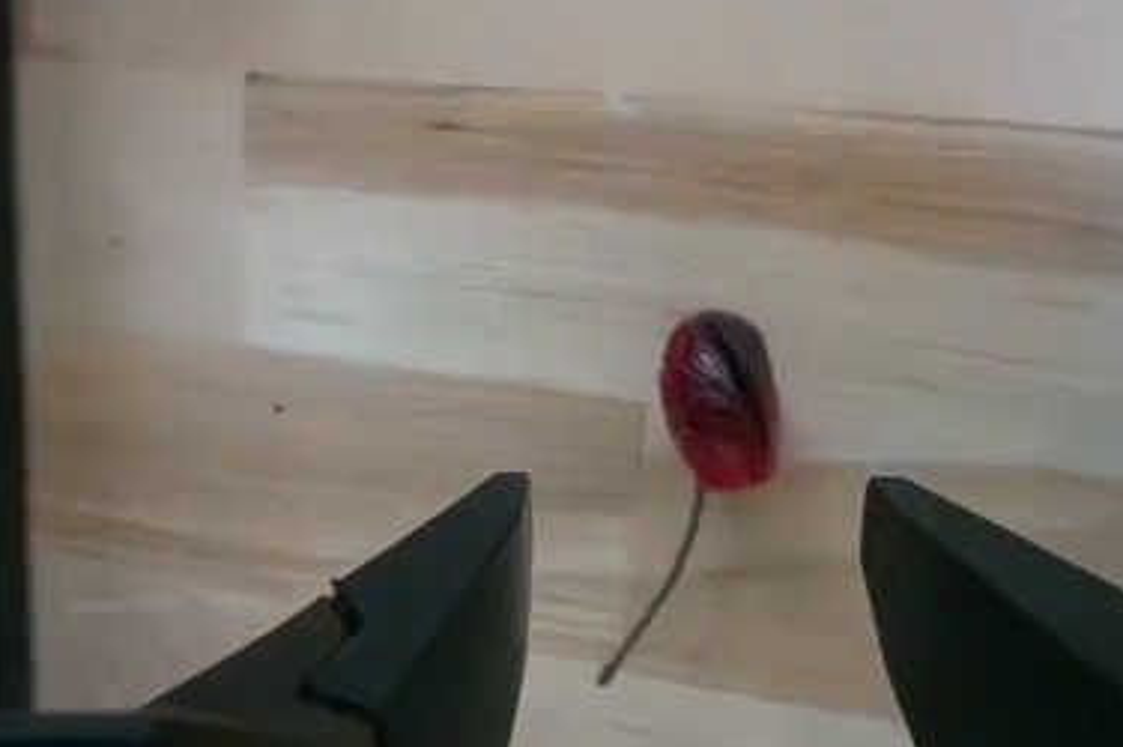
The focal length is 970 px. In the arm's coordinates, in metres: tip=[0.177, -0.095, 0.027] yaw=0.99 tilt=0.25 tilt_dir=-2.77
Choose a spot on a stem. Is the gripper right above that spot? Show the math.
Stem: pixel (694, 524)
Going straight down, the gripper lands at: (718, 462)
Offset right in the picture ≈ -0.005 m
Offset up in the picture ≈ -0.015 m
Picture right, in the arm's axes = (cos(yaw), sin(yaw)) = (cos(0.99), sin(0.99)) = (0.549, 0.836)
Picture up, in the arm's axes = (-sin(yaw), cos(yaw)) = (-0.836, 0.549)
Move = offset right × picture right + offset up × picture up = -0.005 × (0.549, 0.836) + (-0.015) × (-0.836, 0.549) = (0.010, -0.012) m
Goal = tip + move = (0.177, -0.095) + (0.010, -0.012) = (0.187, -0.107) m
Distance to move = √(0.010² + (-0.012)²) = 0.016 m
Lined up (within 0.02 m)? 0.016 < 0.02, so yes
